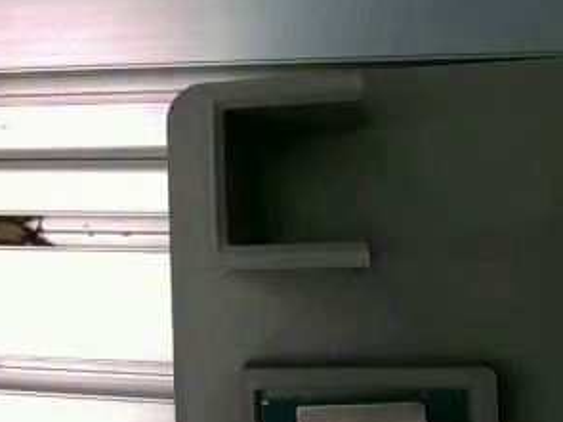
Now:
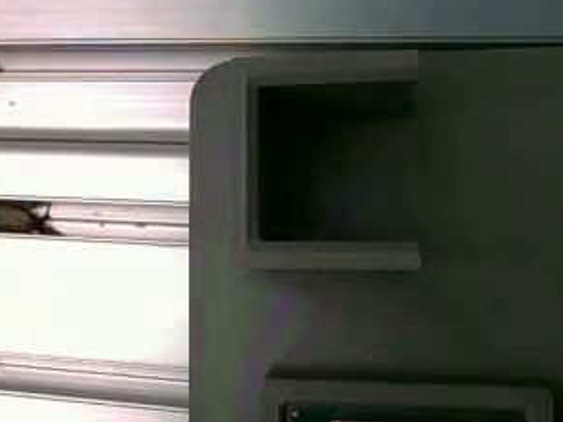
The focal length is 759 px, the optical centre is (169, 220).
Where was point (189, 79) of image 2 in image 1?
[166, 100]
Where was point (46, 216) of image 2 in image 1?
[39, 229]
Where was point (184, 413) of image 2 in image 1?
[170, 404]
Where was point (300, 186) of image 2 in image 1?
[269, 194]
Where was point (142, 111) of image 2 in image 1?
[124, 130]
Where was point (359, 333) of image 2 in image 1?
[326, 325]
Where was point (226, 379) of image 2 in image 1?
[207, 371]
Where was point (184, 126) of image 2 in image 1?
[162, 144]
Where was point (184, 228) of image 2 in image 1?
[164, 235]
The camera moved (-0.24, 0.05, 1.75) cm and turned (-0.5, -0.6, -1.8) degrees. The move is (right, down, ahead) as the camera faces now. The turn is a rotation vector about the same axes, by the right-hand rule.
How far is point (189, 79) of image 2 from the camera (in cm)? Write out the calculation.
Match in image 1: (166, 100)
Lens distortion: small
Without the rotation = (166, 100) rotated by (0.5, 0.6, 1.8) degrees = (178, 93)
Disparity in y = 93 - 79 = 14 px
Pixels from centre = 93 - 220 = -127 px
Depth = (focal length × move down - pixels from centre × move ahead) / disparity = (759 × 0.05 - (-127) × 1.75) / 14 = (37.95 - (-222.25)) / 14 = 260.2 / 14 = 18.6 cm
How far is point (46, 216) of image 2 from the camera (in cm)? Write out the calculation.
Match in image 1: (39, 229)
Lens distortion: small
Without the rotation = (39, 229) rotated by (0.5, 0.6, 1.8) degrees = (47, 218)
Disparity in y = 218 - 216 = 2 px, too small to triangulate
Depth by eye ≈ 19.2 cm
